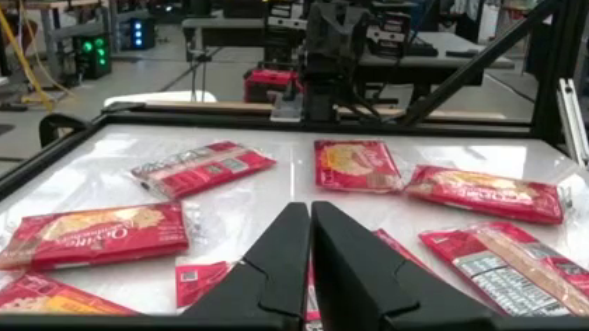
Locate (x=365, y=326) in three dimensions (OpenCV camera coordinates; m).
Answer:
(0.010, 0.024, 0.069)

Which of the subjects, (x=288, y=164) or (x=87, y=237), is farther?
(x=288, y=164)

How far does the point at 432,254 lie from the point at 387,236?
0.05 metres

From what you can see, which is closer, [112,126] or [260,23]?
[112,126]

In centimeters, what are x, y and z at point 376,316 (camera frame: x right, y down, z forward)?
(1.1, 2.0, 6.3)

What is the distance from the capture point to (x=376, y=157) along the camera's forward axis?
2.002 feet

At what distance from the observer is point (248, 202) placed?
51.0cm

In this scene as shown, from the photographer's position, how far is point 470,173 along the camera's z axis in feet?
1.85

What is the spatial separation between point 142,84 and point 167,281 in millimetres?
4235

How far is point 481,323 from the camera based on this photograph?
0.129 feet

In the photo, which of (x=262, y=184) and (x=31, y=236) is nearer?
(x=31, y=236)

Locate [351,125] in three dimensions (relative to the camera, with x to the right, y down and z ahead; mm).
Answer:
(91, -65, 741)

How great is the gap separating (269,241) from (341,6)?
1.741 feet

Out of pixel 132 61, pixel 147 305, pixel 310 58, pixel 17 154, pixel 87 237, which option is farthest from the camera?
pixel 132 61

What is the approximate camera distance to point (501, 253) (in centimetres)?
40.7

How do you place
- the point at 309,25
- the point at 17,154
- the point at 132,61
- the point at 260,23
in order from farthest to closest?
1. the point at 132,61
2. the point at 17,154
3. the point at 260,23
4. the point at 309,25

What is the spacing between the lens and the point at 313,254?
0.315ft

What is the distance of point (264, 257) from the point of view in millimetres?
75

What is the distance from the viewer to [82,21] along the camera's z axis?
15.221 ft

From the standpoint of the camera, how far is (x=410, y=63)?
1033 mm

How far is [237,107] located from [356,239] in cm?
75.7

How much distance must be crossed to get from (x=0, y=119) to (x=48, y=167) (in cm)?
336.2

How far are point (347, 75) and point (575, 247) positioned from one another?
0.40 meters
